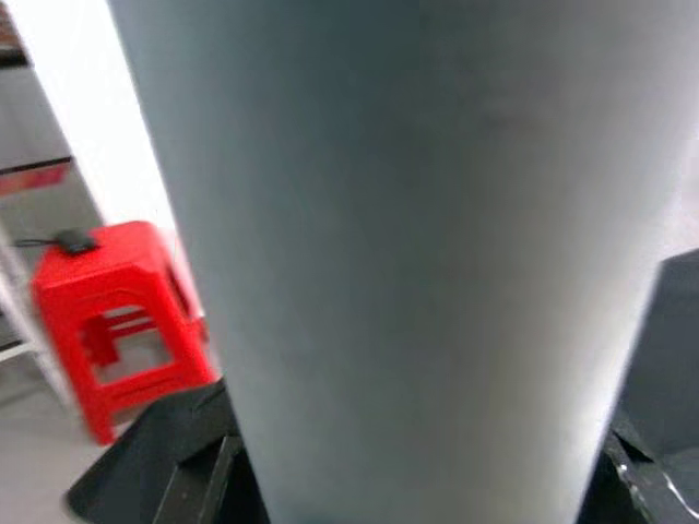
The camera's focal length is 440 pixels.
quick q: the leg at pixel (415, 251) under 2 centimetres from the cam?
No
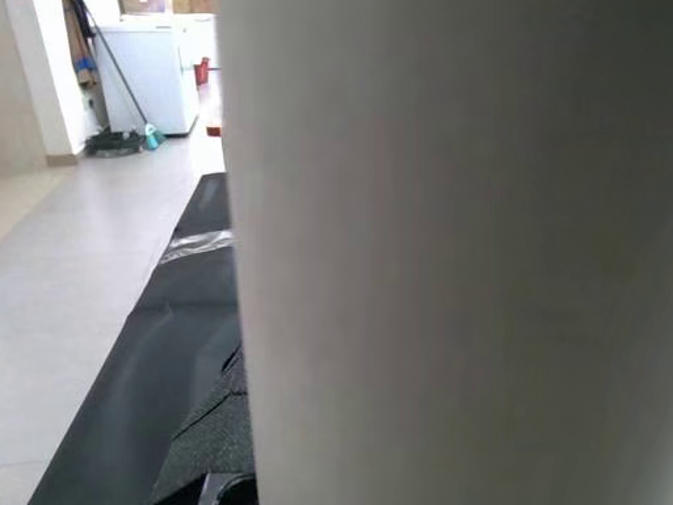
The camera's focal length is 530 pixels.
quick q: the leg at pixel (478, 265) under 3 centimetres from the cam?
No
